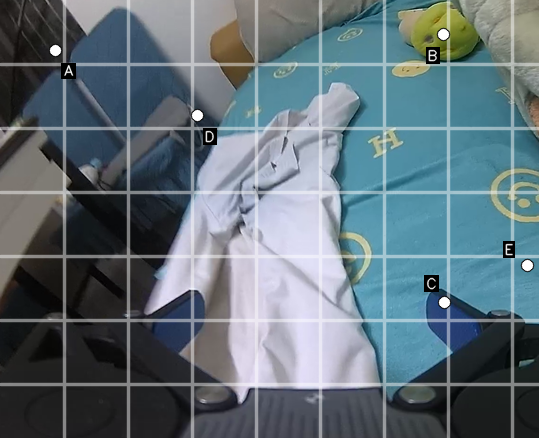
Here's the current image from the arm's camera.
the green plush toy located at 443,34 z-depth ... 48.1 cm
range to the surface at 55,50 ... 130.5 cm
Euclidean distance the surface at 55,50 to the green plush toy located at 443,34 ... 164.1 cm
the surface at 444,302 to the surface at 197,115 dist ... 124.9 cm
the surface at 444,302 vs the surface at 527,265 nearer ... The surface at 444,302
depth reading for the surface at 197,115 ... 124.2 cm
